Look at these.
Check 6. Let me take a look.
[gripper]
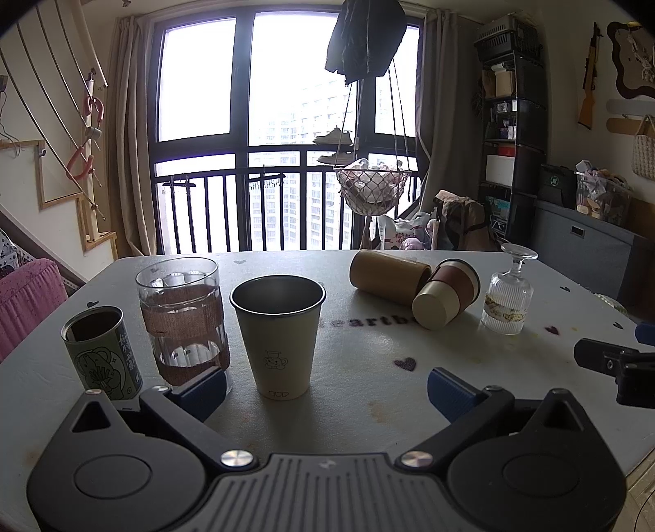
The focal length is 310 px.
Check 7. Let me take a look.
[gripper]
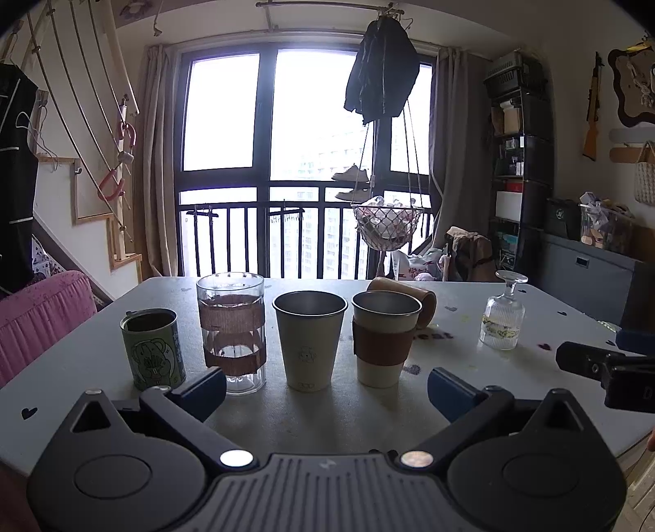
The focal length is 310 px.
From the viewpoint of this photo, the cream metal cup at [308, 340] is 12 inches away.
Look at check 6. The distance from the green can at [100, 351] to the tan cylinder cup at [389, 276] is 15 inches.
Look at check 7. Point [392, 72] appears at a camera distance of 44 inches.
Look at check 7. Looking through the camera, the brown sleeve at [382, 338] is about 13 inches away.
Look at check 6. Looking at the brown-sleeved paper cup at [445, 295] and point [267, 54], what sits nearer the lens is the brown-sleeved paper cup at [445, 295].
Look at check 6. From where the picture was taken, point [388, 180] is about 52 inches away.
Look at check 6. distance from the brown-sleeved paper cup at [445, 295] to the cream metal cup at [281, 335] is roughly 9 inches
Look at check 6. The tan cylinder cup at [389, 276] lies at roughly 18 inches from the camera.
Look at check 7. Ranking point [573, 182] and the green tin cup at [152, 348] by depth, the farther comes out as point [573, 182].
